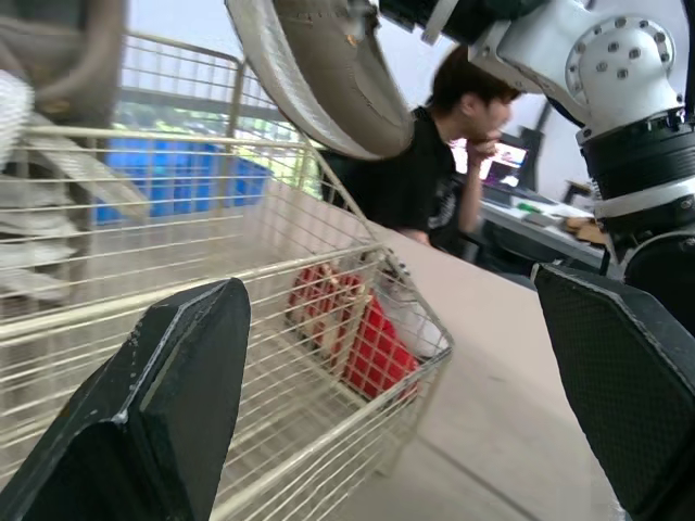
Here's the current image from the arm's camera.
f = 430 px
Operator: Out of point (x=257, y=418) and point (x=482, y=397), which is closer in? Tell me briefly.
Robot: The closer one is point (x=257, y=418).
Operator: how far away is point (x=660, y=182) from the camera in this shot
Tell me briefly.
Robot: 238 mm from the camera.
Operator: Find the depth of point (x=493, y=119). Tell me briefly.
Robot: Roughly 1030 mm.
Operator: From the viewpoint of this shot, is point (x=400, y=452) under 700 mm away? True or false?
Robot: true
Operator: What is the Euclidean distance between point (x=400, y=452) and point (x=639, y=35)? Tell me briefly.
Robot: 288 mm
Operator: Depth reading at point (x=621, y=131)? Tell me briefly.
Robot: Looks like 243 mm.
